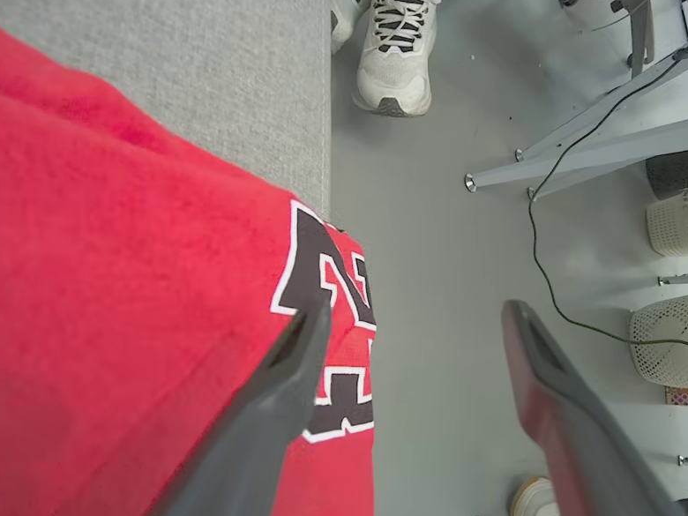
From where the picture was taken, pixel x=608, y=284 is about 134.3 cm away.
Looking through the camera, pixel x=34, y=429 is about 12.0 cm away.
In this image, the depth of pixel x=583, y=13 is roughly 159.4 cm.
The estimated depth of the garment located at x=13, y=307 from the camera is 11.8 cm.
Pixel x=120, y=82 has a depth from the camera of 15.8 cm.
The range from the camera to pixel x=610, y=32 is 168.7 cm.
